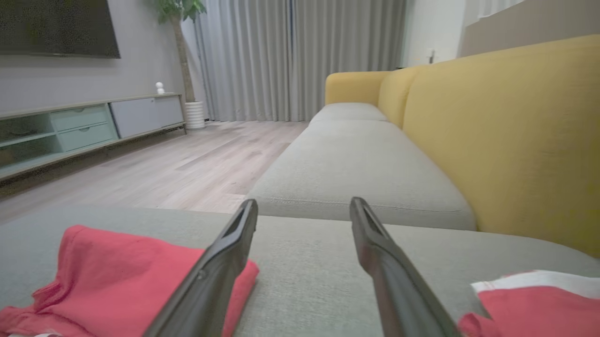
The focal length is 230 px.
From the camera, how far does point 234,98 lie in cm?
371.1

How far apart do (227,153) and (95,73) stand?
1444 mm

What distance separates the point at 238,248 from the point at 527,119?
0.575 meters

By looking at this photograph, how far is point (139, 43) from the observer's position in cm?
247.9

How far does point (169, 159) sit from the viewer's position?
78.27 inches

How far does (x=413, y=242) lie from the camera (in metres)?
0.338

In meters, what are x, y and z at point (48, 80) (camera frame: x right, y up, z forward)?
(-1.993, 0.845, 1.715)

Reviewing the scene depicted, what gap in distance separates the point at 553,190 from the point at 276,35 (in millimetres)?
3650

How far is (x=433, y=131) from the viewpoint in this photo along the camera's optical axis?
0.872 meters

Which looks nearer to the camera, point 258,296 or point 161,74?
point 258,296

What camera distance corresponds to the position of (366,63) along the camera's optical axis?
3148mm

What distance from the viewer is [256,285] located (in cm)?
25.6

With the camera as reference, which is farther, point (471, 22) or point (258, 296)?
point (471, 22)

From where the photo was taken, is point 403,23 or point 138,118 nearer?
point 138,118

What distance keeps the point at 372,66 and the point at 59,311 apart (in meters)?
3.642

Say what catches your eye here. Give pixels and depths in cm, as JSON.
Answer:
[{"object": "garment", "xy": [126, 276], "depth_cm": 23.1}, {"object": "yellow backrest", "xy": [506, 135], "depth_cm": 46.5}]

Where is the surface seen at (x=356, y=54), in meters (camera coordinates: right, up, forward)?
(0.768, 1.812, 3.125)

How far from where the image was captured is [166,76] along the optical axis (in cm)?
286.9
